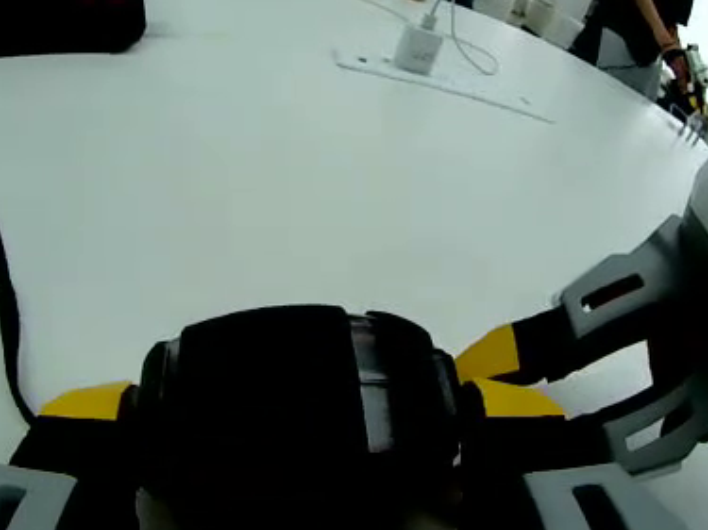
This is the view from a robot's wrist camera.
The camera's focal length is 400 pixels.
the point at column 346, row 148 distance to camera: 28.7 centimeters
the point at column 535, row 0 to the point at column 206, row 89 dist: 599.4 centimeters
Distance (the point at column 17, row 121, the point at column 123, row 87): 9.4 centimeters
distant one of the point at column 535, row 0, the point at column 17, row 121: The point at column 535, row 0
